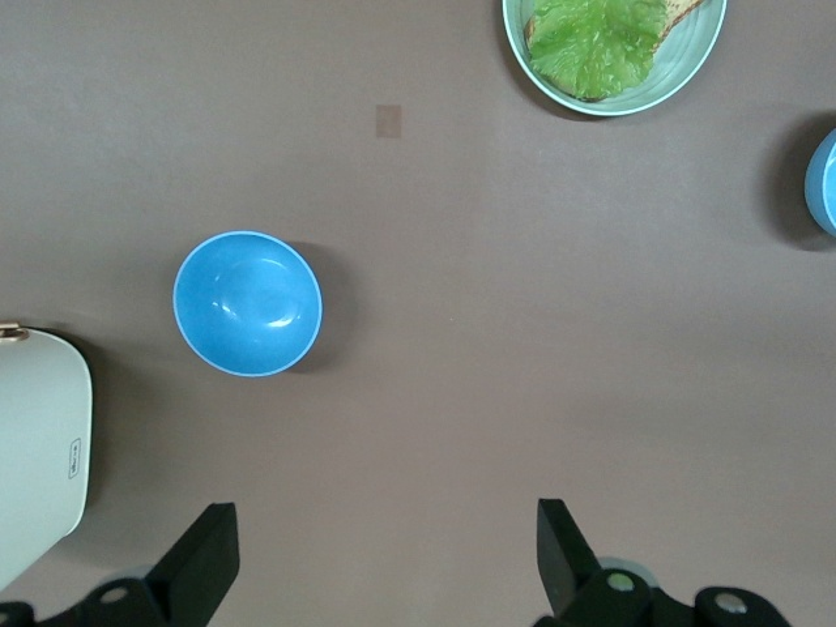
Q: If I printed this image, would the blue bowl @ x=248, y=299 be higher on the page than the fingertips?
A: yes
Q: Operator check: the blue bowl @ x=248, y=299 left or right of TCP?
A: left
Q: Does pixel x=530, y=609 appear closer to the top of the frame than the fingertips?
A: no
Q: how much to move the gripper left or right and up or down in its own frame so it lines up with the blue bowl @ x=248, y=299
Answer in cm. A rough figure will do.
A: left by 16 / up by 5
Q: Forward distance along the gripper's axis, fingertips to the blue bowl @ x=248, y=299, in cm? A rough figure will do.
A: 35
